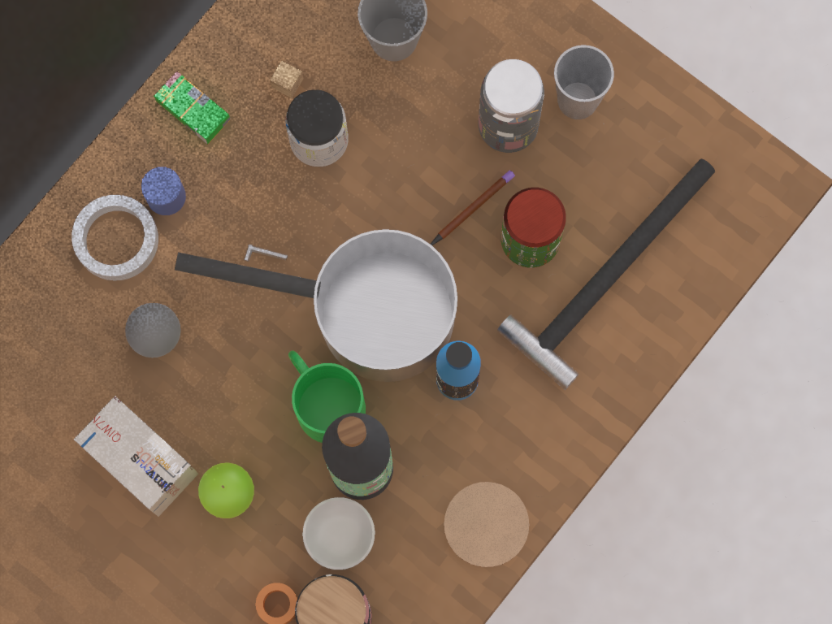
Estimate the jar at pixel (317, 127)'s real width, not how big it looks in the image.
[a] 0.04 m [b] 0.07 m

[b] 0.07 m

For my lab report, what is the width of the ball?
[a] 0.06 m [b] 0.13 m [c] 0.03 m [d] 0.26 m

[a] 0.06 m

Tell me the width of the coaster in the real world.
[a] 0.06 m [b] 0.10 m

[b] 0.10 m

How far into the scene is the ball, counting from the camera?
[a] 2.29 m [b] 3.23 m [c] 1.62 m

[a] 2.29 m

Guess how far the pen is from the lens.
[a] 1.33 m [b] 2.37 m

[b] 2.37 m

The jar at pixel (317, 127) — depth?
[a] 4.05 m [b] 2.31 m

[b] 2.31 m

